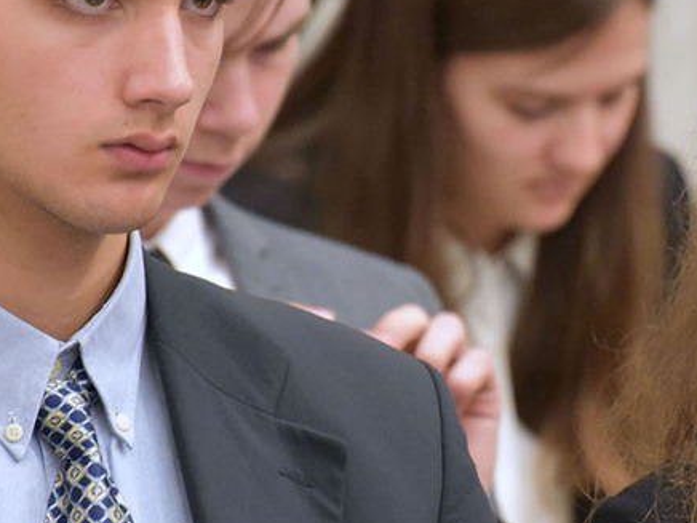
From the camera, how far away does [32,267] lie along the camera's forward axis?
3.51 meters

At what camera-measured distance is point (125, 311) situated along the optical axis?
3.66 meters

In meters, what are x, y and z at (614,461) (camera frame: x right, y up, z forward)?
(0.29, -0.22, 4.85)

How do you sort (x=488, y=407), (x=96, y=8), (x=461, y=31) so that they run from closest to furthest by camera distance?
1. (x=96, y=8)
2. (x=488, y=407)
3. (x=461, y=31)

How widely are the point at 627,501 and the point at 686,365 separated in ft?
0.77

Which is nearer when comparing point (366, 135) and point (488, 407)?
point (488, 407)

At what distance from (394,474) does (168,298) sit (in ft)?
0.81

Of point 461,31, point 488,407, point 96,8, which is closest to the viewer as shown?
point 96,8

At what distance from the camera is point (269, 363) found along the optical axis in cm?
382

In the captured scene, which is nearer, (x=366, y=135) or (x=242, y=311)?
(x=242, y=311)

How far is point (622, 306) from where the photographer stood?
6.42m

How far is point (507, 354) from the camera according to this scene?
644 cm

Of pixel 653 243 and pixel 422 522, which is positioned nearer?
pixel 422 522

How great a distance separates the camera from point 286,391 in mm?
3815

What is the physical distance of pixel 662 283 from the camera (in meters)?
6.32

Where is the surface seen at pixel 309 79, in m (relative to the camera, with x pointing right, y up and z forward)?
(-0.06, 0.27, 6.60)

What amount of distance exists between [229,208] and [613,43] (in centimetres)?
83

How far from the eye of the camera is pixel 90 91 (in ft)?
11.1

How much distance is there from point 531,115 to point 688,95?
2.45 m

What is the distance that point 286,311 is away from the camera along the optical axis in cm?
400

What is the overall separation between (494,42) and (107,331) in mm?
2598

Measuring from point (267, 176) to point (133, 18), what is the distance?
2.95 meters

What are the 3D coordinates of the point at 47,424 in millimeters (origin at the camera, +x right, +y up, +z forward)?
(-242, -131, 3546)
